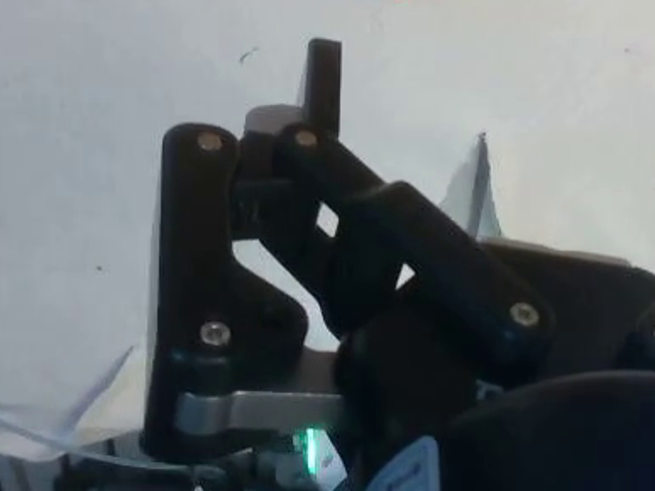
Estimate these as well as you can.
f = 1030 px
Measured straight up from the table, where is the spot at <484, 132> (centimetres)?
About 0.0 cm
